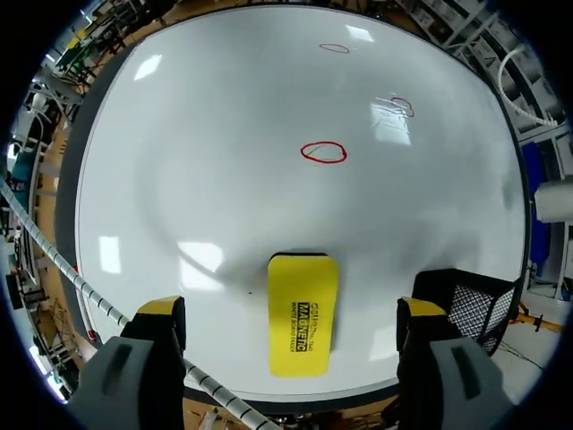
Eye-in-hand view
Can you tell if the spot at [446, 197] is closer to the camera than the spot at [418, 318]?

No

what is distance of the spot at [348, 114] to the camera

156 millimeters

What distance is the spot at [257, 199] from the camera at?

151 millimeters

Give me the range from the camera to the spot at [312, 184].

153 millimeters

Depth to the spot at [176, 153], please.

149 millimeters

